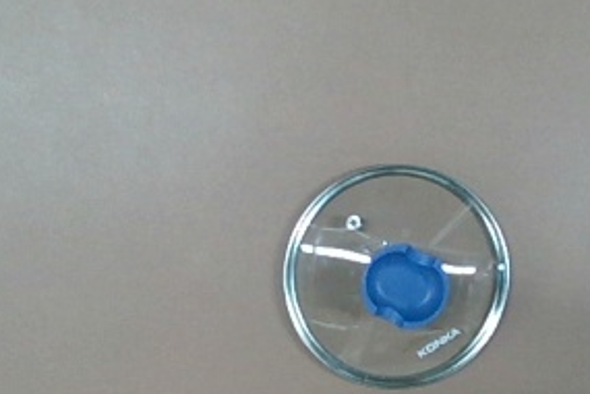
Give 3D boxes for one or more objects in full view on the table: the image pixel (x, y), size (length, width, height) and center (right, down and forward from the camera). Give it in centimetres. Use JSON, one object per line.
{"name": "glass pot lid", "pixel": [396, 276], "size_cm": [17.0, 16.8, 5.0], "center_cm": [7.8, 6.3, 59.3]}

